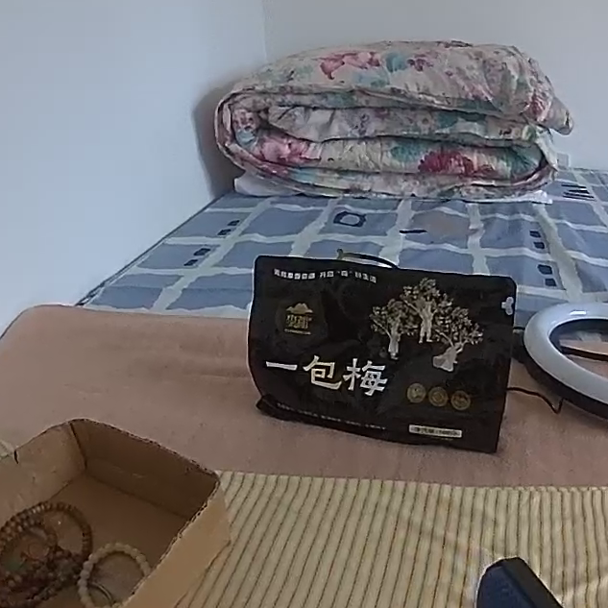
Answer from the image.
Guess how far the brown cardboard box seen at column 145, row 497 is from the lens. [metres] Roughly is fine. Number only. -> 0.48
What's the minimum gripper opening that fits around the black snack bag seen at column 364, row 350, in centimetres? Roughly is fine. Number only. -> 15
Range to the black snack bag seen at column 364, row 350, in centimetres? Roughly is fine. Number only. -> 50
